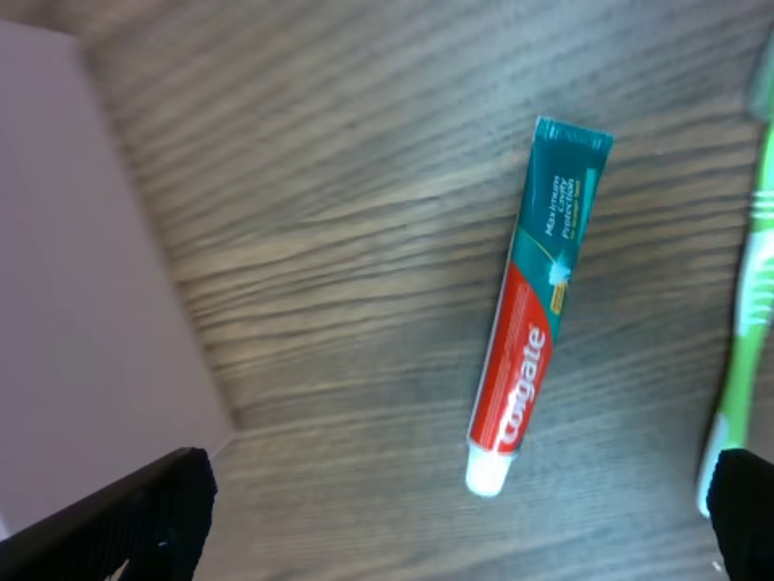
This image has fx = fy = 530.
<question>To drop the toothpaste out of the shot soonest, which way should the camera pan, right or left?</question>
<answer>left</answer>
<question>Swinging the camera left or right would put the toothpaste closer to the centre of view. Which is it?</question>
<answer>right</answer>
